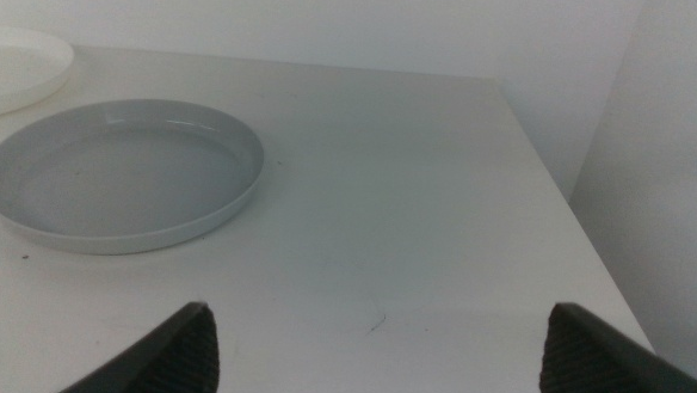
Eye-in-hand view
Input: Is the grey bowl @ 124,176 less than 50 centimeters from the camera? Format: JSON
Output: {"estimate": true}
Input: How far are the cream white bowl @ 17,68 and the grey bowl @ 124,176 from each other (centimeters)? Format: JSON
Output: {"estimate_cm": 23.6}
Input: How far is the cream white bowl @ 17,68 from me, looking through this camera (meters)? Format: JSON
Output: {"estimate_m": 0.536}
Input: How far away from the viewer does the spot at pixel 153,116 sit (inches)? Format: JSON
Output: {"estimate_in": 18.4}
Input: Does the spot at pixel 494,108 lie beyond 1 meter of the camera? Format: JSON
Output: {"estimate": false}
